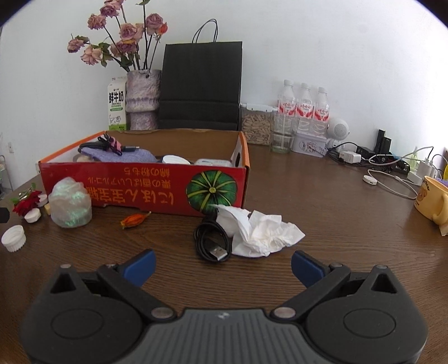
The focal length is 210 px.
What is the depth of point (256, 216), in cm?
23.7
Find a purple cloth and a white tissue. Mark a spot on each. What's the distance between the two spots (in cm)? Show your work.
Purple cloth: at (142, 156), depth ≈ 33.4 cm
White tissue: at (260, 235), depth ≈ 20.7 cm
Difference across the image ≈ 21.1 cm
Depth difference = 33.4 − 20.7 = 12.7 cm
Total distance = √(difference across the image² + depth difference²) = √(21.1² + 12.7²) = 24.6 cm
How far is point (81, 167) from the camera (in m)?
0.228
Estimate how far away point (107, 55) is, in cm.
47.8
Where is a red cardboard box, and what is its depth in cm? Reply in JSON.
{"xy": [156, 187], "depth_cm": 24.2}
